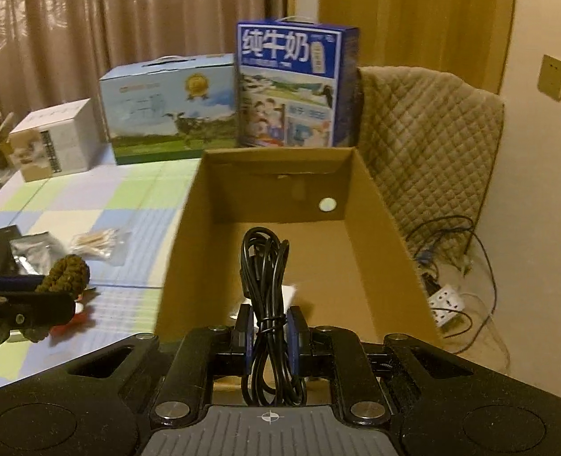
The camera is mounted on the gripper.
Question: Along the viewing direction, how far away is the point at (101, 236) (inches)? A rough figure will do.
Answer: Approximately 18 in

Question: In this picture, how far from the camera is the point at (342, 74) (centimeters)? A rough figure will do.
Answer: Approximately 53 cm

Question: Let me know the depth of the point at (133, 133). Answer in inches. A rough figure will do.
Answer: Approximately 24 in

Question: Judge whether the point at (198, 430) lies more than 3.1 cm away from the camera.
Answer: Yes

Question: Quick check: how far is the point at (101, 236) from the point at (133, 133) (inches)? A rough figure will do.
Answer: Approximately 10 in

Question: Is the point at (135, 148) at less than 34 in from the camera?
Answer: Yes

